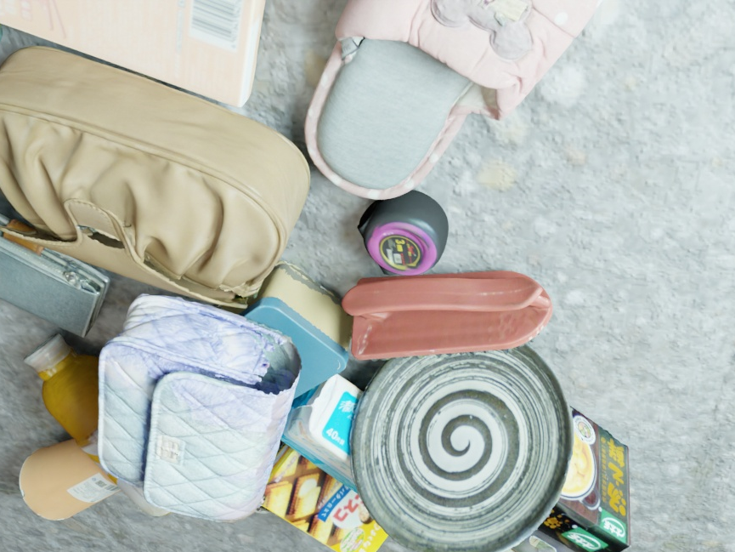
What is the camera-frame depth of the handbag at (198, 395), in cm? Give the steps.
Opposite edges: (198, 302), (198, 518)
Actual size across the line of sight ≈ 16.4 cm
Apparent size = 518 - 302 = 216 px
Focal length ≈ 780 px
Depth = focal length × actual size / apparent size = 780 × 16.4 / 216 = 59.2 cm
